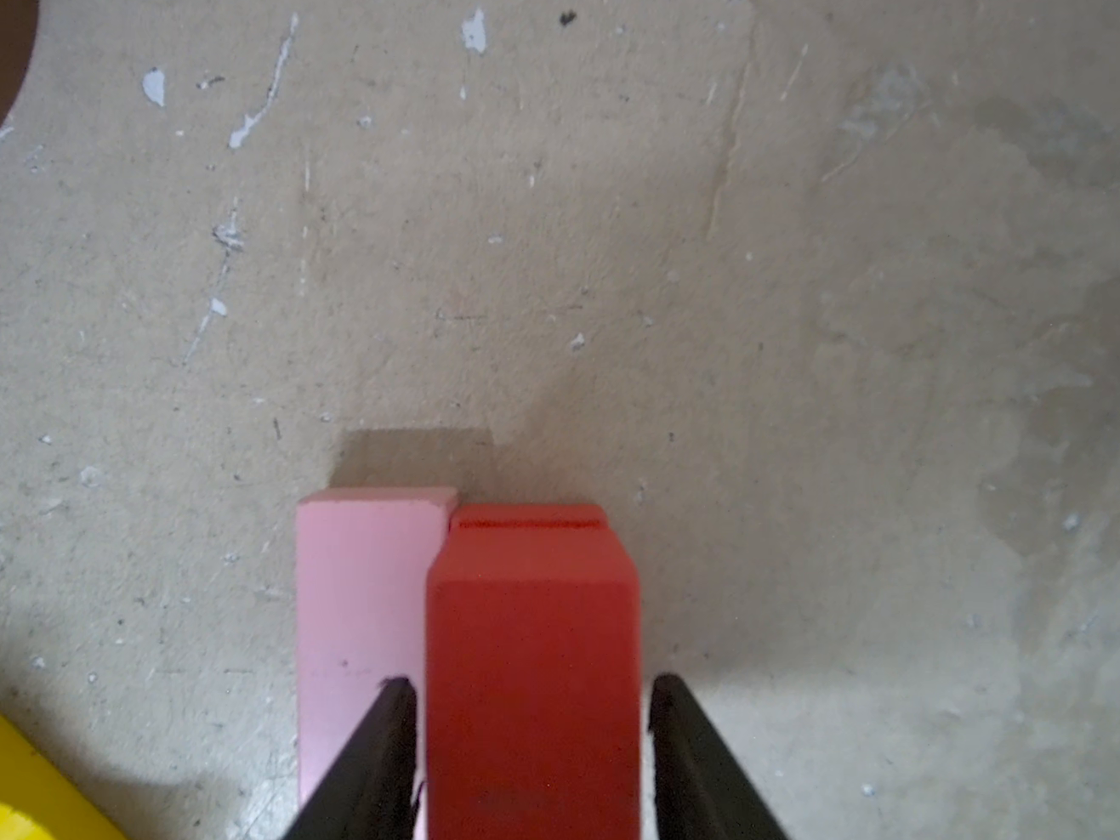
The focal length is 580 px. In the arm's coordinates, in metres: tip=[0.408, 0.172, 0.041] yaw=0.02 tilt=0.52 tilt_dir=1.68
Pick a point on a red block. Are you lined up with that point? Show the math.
Red block: at (531, 629)
Where the gripper would land: (523, 714)
Gap right in the picture ~ 0.002 m
Gap up in the picture ~ 0.019 m
Picture right, in the arm's axes = (cos(yaw), sin(yaw)) = (cos(0.02), sin(0.02)) = (1.000, 0.020)
Picture up, in the arm's axes = (-sin(yaw), cos(yaw)) = (-0.020, 1.000)
Move = gap right * picture right + gap up * picture up = 0.002 * (1.000, 0.020) + 0.019 * (-0.020, 1.000) = (0.002, 0.019) m
Target = tip + move = (0.408, 0.172) + (0.002, 0.019) = (0.410, 0.191) m
Distance to move = sqrt(0.002**2 + 0.019**2) = 0.019 m
Lined up (within 0.02 m)? 0.019 < 0.02, so yes
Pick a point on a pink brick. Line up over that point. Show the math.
Pink brick: at (363, 585)
Where the gripper would land: (523, 714)
Gap right in the picture ~ -0.031 m
Gap up in the picture ~ 0.016 m
Picture right, in the arm's axes = (cos(yaw), sin(yaw)) = (cos(0.02), sin(0.02)) = (1.000, 0.020)
Picture up, in the arm's axes = (-sin(yaw), cos(yaw)) = (-0.020, 1.000)
Move = gap right * picture right + gap up * picture up = -0.031 * (1.000, 0.020) + 0.016 * (-0.020, 1.000) = (-0.031, 0.015) m
Target = tip + move = (0.408, 0.172) + (-0.031, 0.015) = (0.377, 0.187) m
Distance to move = sqrt((-0.031)**2 + 0.015**2) = 0.034 m
Lined up to begin with (within 0.02 m)? 0.034 >= 0.02, so no
